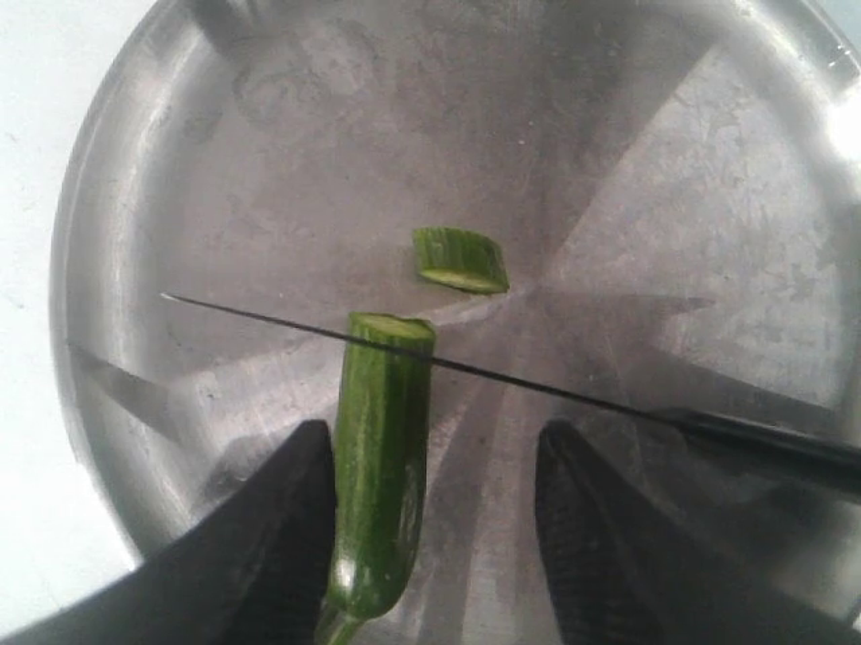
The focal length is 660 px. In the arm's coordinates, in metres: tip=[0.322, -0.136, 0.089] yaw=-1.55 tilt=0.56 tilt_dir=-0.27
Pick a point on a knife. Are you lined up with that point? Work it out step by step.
Knife: pixel (538, 387)
Where the gripper would land: (397, 450)
Gap right in the image ≈ 0.044 m
Gap up in the image ≈ 0.017 m
Image right, in the arm's axes = (cos(yaw), sin(yaw)) = (cos(-1.55), sin(-1.55)) = (0.021, -1.000)
Image up, in the arm's axes = (-sin(yaw), cos(yaw)) = (1.000, 0.021)
Move = gap right × image right + gap up × image up = 0.044 × (0.021, -1.000) + 0.017 × (1.000, 0.021) = (0.018, -0.044) m
New position = tip + move = (0.322, -0.136) + (0.018, -0.044) = (0.340, -0.180) m
Length of the move = √(0.018² + (-0.044)²) = 0.048 m
Lined up (within 0.02 m)? 0.048 ≥ 0.02, so no
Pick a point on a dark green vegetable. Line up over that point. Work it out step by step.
Dark green vegetable: pixel (380, 470)
Where the gripper would land: (397, 450)
Gap right in the image ≈ -0.005 m
Gap up in the image ≈ -0.005 m
Image right, in the arm's axes = (cos(yaw), sin(yaw)) = (cos(-1.55), sin(-1.55)) = (0.021, -1.000)
Image up, in the arm's axes = (-sin(yaw), cos(yaw)) = (1.000, 0.021)
Move = gap right × image right + gap up × image up = -0.005 × (0.021, -1.000) + (-0.005) × (1.000, 0.021) = (-0.005, 0.005) m
New position = tip + move = (0.322, -0.136) + (-0.005, 0.005) = (0.317, -0.131) m
Length of the move = √((-0.005)² + 0.005²) = 0.007 m
Lined up already (within 0.02 m)? 0.007 < 0.02, so yes
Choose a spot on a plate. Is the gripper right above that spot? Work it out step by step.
Plate: pixel (700, 202)
Where the gripper would land: (397, 450)
Gap right in the image ≈ 0.100 m
Gap up in the image ≈ 0.078 m
Image right, in the arm's axes = (cos(yaw), sin(yaw)) = (cos(-1.55), sin(-1.55)) = (0.021, -1.000)
Image up, in the arm's axes = (-sin(yaw), cos(yaw)) = (1.000, 0.021)
Move = gap right × image right + gap up × image up = 0.100 × (0.021, -1.000) + 0.078 × (1.000, 0.021) = (0.080, -0.098) m
New position = tip + move = (0.322, -0.136) + (0.080, -0.098) = (0.402, -0.234) m
Length of the move = √(0.080² + (-0.098)²) = 0.127 m
Lined up (within 0.02 m)? 0.127 ≥ 0.02, so no
